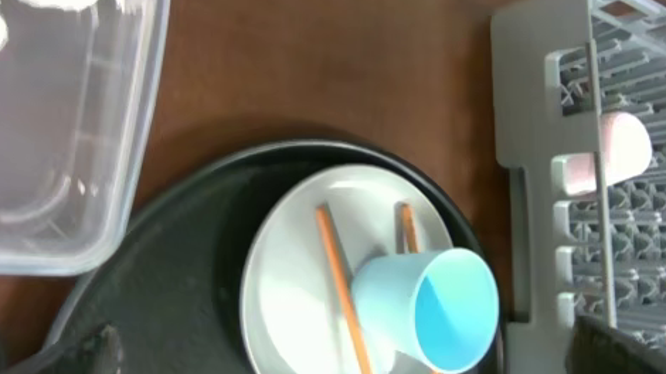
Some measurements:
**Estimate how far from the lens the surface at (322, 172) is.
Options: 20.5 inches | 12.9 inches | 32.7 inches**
12.9 inches

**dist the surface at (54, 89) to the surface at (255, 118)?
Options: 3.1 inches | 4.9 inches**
4.9 inches

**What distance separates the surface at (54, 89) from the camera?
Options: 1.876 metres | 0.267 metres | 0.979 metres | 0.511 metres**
0.267 metres

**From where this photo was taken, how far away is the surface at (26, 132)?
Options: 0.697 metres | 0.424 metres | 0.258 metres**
0.258 metres

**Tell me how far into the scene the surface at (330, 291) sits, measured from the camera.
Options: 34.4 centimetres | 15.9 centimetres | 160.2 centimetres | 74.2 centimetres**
34.4 centimetres

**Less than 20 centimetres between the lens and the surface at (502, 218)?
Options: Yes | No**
No

